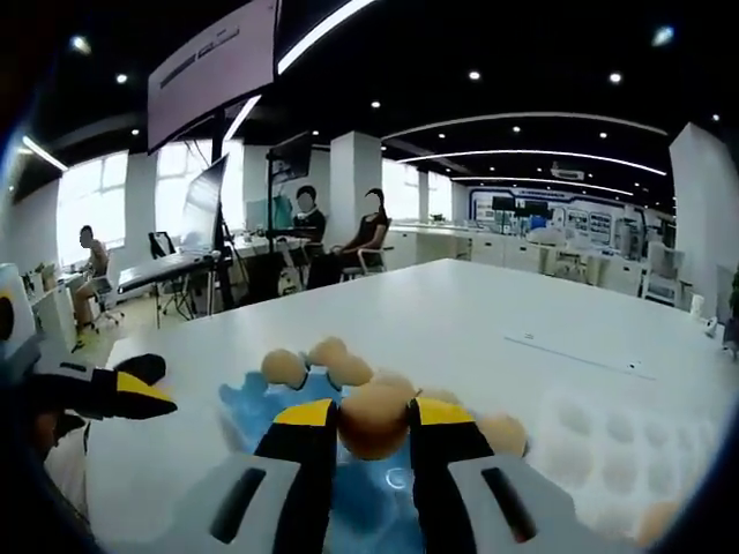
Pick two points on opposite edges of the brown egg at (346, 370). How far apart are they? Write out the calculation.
Actual span ≈ 4.0 cm
Edge pixels: (327, 370), (371, 370)
Span in pixels = 371 - 327 = 44 px
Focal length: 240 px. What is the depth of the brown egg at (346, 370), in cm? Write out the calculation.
Depth = focal length × actual span / span in pixels = 240 × 4.0 / 44 = 21.8 cm
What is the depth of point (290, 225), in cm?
163.1
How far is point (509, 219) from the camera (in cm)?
503.9
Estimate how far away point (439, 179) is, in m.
5.912
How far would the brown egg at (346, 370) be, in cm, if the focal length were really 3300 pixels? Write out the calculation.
Depth = focal length × actual span / span in pixels = 3300 × 4.0 / 44 = 300.0 cm
